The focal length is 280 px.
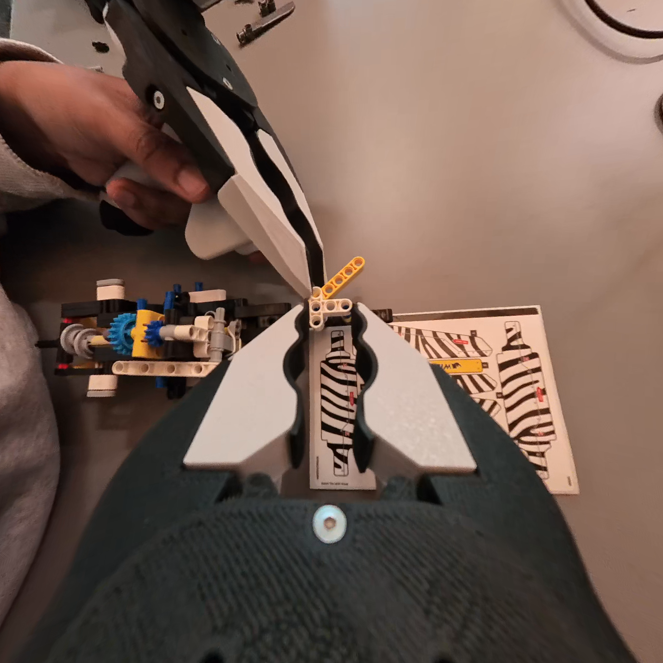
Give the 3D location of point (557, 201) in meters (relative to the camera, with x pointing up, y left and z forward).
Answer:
(0.087, -0.151, 0.186)

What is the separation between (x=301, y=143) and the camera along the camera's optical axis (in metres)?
0.225

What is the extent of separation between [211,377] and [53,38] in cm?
46.7

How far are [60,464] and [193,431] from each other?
204 mm

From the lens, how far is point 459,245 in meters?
0.189

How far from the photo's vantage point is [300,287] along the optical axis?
15.0cm

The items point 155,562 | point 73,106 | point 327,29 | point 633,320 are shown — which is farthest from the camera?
point 327,29

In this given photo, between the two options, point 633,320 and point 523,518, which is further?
point 633,320

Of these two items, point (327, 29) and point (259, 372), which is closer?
point (259, 372)

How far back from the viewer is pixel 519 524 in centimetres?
5.3

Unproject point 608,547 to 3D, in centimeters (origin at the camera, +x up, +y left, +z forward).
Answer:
(-11.0, -14.1, 14.2)

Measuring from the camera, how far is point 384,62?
23.2cm

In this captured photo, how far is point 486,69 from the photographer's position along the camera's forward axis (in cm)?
21.7

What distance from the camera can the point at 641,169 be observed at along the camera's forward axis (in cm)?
18.4

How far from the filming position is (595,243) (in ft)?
0.581

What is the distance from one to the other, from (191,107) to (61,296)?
0.201 m

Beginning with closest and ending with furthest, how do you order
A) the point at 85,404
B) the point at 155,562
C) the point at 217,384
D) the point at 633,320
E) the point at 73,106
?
the point at 155,562 < the point at 217,384 < the point at 73,106 < the point at 633,320 < the point at 85,404

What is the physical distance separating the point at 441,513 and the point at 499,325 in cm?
15.3

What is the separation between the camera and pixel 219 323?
155mm

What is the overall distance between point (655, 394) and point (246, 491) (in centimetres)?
22.0

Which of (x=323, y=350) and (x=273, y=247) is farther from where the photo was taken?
(x=323, y=350)

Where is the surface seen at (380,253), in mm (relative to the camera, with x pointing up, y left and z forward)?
(55, -34, 195)

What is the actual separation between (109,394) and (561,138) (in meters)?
0.339
